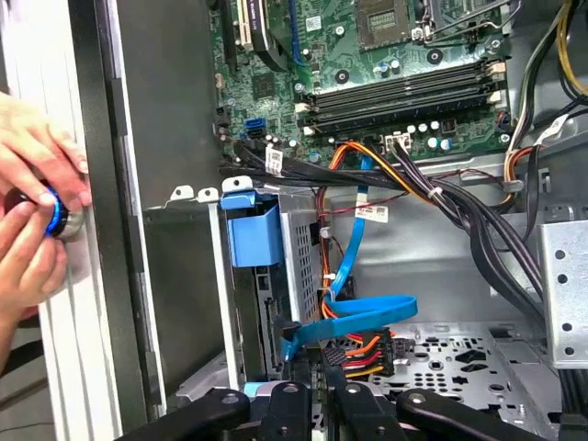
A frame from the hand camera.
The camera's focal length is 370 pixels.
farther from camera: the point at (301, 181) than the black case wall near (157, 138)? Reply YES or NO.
YES
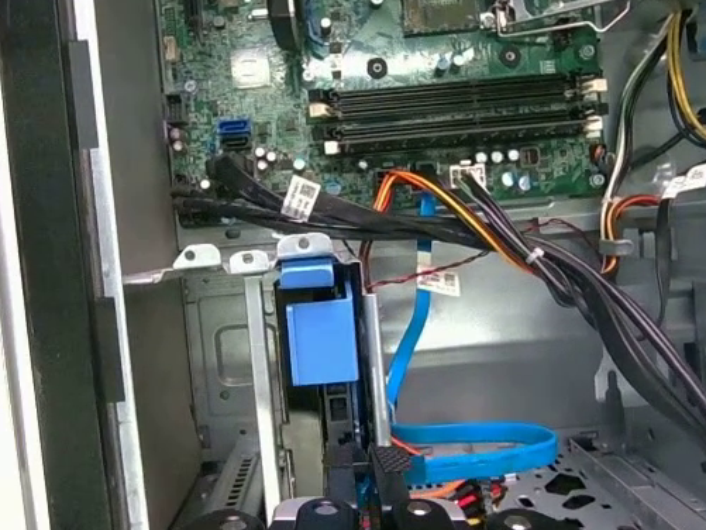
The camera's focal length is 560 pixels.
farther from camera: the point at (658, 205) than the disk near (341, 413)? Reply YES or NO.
YES
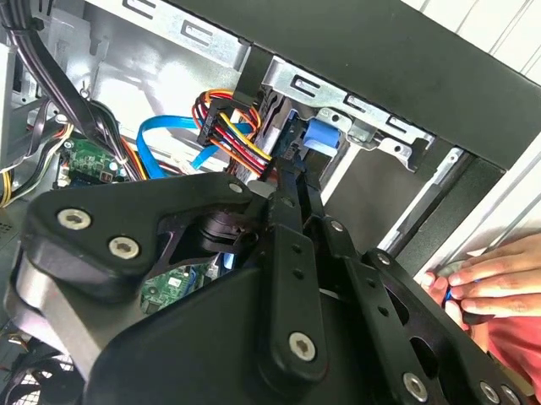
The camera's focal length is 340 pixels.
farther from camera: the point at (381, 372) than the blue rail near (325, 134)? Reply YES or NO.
NO
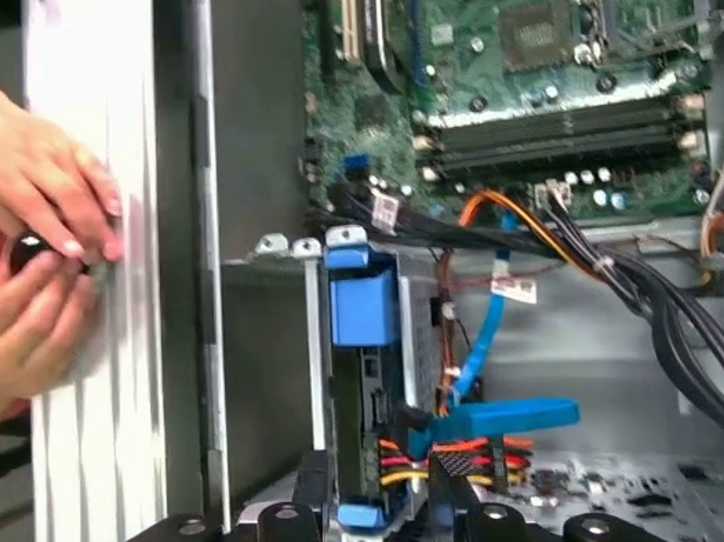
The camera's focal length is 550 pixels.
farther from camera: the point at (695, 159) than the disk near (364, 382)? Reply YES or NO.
YES
